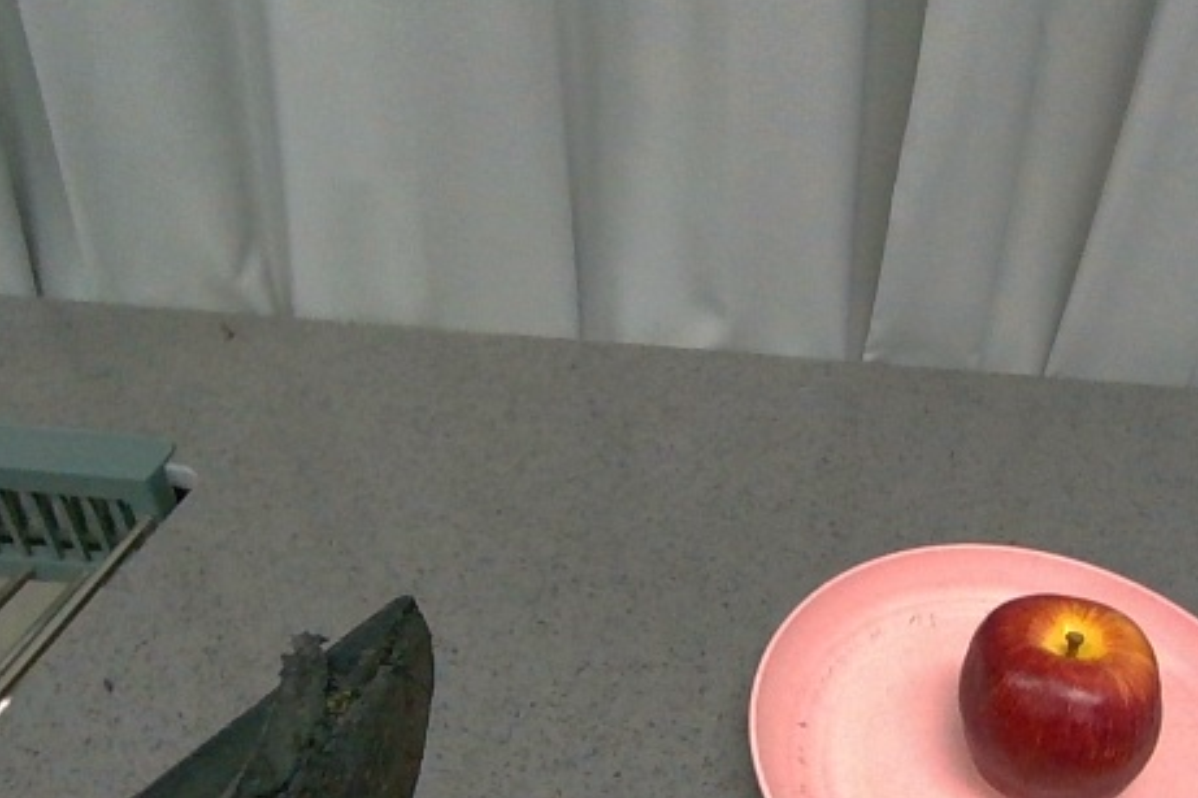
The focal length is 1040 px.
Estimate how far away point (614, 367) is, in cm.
71.8
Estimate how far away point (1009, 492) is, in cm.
61.2
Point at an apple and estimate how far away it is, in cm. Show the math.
Position in the image: (1061, 687)
Opposite edges: (960, 705), (1160, 705)
Apparent size = 1160 - 960 = 200 px
Actual size ≈ 7.3 cm
Distance = focal length × actual size / apparent size = 1040 × 7.3 / 200 = 38.0 cm
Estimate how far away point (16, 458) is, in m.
0.589
